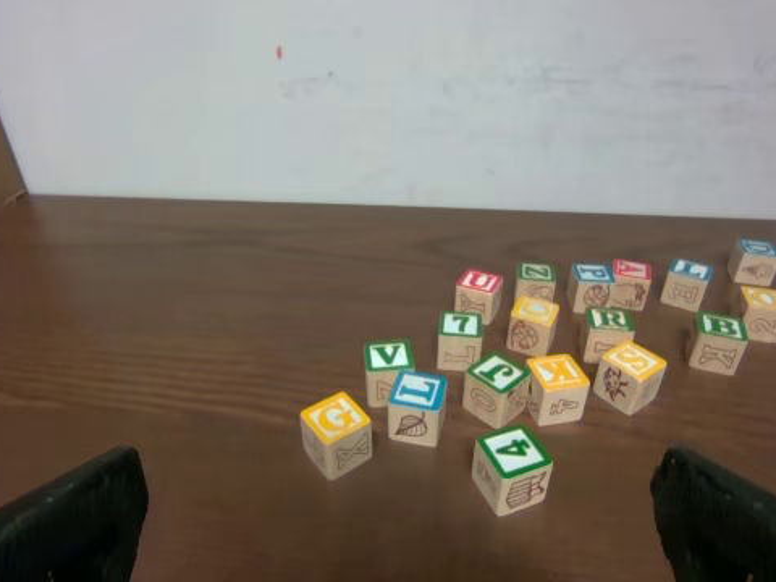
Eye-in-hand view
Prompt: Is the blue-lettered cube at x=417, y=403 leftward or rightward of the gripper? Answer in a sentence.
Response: In this image, the blue-lettered cube at x=417, y=403 sits on the gripper's right.

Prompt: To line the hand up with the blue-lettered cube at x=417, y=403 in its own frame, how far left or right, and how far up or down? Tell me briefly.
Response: Go 0.013 m to the right and 0.117 m down.

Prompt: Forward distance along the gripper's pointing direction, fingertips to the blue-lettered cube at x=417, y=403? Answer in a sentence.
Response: The remaining forward travel before the fingers are even with the blue-lettered cube at x=417, y=403 is 0.170 m.

